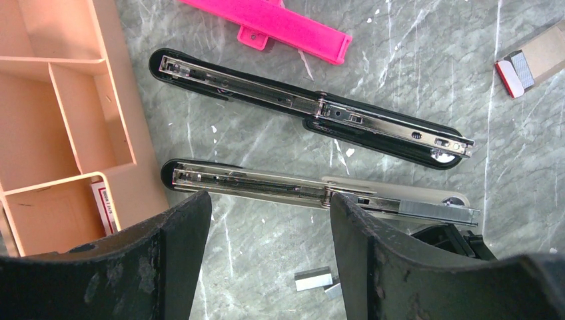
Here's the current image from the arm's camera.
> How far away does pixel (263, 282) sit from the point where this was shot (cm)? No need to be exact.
It's 28 cm away.
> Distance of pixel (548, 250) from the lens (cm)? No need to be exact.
Estimated at 30 cm.
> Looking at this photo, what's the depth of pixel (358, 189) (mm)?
It's 254 mm away.
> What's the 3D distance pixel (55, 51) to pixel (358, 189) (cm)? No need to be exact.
27 cm or so.
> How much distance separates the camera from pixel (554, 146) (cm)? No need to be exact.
The depth is 29 cm.
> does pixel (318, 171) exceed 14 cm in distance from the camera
yes
